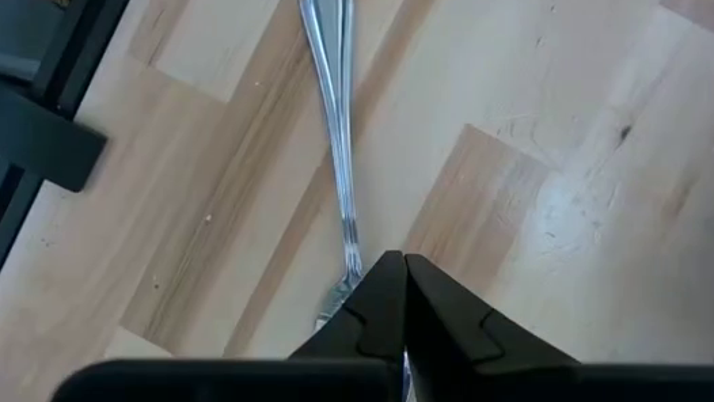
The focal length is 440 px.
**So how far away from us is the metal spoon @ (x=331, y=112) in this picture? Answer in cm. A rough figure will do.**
17cm

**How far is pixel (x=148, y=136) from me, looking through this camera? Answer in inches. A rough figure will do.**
7in

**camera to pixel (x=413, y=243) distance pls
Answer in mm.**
173mm

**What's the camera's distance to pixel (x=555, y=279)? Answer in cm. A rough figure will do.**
17cm

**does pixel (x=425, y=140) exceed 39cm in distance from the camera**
Nope

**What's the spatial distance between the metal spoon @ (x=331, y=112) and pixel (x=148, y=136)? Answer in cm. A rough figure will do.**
7cm

